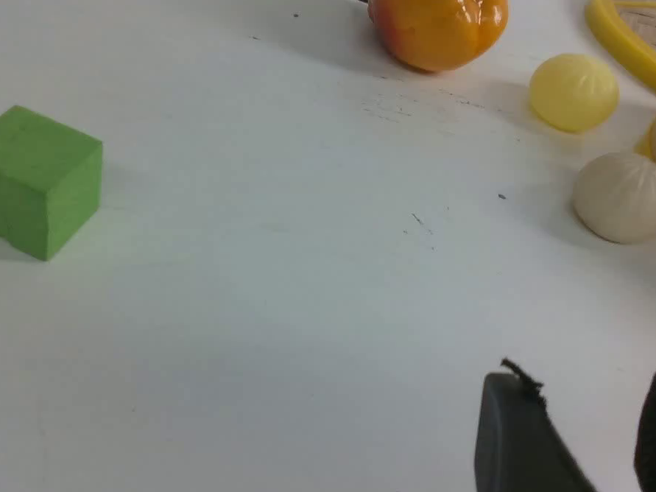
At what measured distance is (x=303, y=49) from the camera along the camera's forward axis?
40.4 cm

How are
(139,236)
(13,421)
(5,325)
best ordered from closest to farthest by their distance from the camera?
(13,421)
(5,325)
(139,236)

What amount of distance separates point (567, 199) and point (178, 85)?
0.722ft

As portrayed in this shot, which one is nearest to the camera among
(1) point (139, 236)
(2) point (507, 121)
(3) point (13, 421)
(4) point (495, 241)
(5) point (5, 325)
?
(3) point (13, 421)

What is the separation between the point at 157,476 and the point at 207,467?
1.6 centimetres

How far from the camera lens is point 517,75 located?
46.0 centimetres

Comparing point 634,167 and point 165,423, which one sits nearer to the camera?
point 165,423

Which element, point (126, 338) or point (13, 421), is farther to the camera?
point (126, 338)

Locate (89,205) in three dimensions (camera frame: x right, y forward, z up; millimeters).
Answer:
(-93, 262, 16)

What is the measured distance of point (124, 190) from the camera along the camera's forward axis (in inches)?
11.24

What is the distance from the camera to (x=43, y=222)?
23.4 centimetres

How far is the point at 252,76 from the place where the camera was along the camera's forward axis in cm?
37.0

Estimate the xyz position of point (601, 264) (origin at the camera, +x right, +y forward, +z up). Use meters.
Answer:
(0.140, 0.341, -0.009)

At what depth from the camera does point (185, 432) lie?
0.218m

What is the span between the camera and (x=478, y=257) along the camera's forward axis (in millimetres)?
316

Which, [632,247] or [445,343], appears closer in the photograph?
[445,343]

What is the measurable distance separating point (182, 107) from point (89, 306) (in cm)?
13.2

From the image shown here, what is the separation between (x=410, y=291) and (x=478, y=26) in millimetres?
184

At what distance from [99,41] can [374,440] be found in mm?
253

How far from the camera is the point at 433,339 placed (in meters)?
0.273

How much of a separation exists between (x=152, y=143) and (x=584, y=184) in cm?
22.3

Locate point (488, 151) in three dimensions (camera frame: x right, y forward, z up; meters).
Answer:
(0.092, 0.383, 0.054)

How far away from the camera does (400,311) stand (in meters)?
0.279
